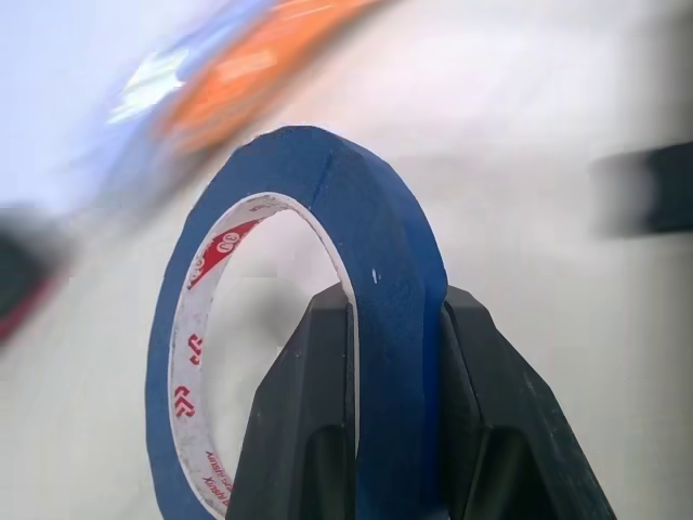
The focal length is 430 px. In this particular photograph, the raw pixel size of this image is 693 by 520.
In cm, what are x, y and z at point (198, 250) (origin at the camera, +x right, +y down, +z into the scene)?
(-5.0, -0.4, 14.5)

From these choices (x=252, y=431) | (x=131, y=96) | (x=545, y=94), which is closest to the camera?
(x=252, y=431)

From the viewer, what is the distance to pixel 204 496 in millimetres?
127

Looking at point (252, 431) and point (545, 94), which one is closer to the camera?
point (252, 431)

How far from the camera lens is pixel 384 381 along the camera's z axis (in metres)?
0.074

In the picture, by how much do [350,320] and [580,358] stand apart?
0.205ft

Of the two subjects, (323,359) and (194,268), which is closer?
(323,359)

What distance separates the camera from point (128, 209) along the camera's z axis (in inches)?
10.77

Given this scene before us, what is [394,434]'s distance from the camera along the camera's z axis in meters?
0.071

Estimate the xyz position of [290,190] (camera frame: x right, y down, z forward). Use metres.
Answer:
(-0.014, -0.018, 0.108)

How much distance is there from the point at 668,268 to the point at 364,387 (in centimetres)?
8.4

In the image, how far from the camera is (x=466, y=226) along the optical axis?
0.143m

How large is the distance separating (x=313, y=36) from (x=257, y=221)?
8.24 inches

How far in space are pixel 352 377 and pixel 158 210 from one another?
0.263 meters

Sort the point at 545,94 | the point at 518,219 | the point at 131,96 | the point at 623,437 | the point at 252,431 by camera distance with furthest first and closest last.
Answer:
the point at 131,96 → the point at 545,94 → the point at 518,219 → the point at 623,437 → the point at 252,431

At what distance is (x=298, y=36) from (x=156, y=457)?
10.32 inches

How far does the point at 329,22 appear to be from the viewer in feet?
0.977

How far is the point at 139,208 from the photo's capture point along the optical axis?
28.1cm

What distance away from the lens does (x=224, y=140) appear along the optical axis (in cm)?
29.0

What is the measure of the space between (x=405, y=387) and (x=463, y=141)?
12.7cm

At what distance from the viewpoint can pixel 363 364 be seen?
78mm

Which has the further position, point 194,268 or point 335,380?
point 194,268

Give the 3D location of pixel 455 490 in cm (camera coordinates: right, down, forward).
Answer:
(1.6, 3.4, 6.3)
